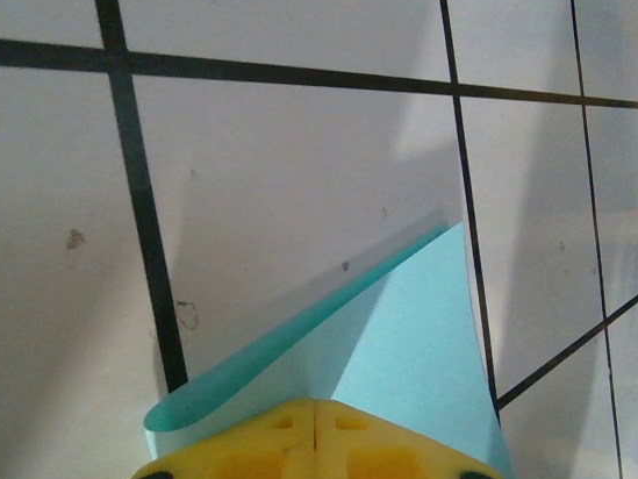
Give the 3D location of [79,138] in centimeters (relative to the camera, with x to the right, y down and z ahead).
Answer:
(-3.8, -1.6, 7.1)

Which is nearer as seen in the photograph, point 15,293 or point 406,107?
point 15,293

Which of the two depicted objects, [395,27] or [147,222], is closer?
[147,222]

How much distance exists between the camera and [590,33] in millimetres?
216

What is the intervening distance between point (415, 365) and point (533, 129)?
0.108 meters

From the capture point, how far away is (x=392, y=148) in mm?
120

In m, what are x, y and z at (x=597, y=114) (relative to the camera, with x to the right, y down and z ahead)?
(0.128, -0.057, 0.217)

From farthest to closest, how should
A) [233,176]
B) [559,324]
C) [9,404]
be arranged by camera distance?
[559,324], [233,176], [9,404]

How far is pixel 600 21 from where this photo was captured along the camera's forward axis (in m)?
0.224

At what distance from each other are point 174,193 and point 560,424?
17.2 centimetres

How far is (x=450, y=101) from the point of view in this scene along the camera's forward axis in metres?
0.138

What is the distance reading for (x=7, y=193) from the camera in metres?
0.064

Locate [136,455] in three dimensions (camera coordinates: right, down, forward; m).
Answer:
(-0.030, 0.036, 0.073)

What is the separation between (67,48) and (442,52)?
10.3 centimetres

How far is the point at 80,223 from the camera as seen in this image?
0.070 m

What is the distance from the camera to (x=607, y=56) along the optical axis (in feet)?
0.748

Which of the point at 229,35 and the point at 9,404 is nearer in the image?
the point at 9,404

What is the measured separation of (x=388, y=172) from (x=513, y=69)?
0.264ft

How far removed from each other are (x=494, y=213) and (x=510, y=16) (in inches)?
2.84

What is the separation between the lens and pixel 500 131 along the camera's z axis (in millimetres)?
157

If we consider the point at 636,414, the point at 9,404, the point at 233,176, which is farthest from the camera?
the point at 636,414

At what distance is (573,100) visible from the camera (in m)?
0.199

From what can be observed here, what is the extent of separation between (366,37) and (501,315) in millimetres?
96
